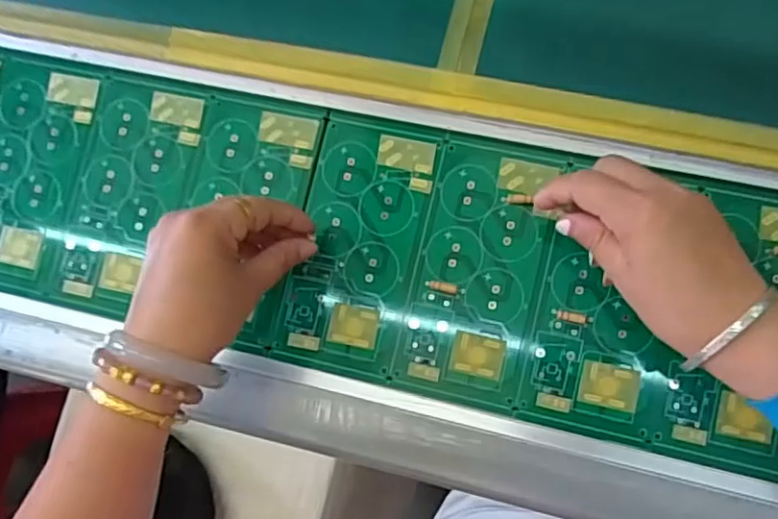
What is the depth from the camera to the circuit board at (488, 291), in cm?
39.2
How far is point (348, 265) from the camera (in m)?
0.40
